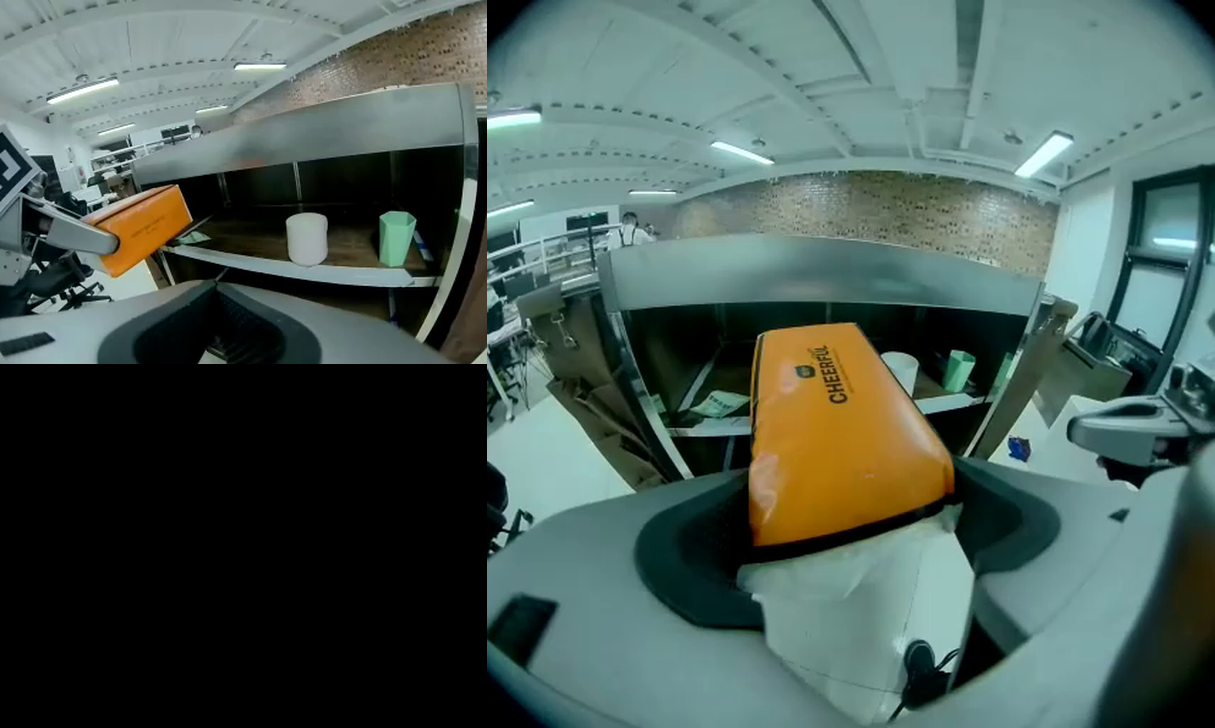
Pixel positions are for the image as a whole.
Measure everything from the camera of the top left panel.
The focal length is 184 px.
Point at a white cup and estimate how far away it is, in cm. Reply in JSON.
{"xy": [308, 239], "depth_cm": 33.9}
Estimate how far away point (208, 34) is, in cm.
233.0
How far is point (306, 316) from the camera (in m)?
0.068
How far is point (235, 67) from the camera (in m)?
2.882
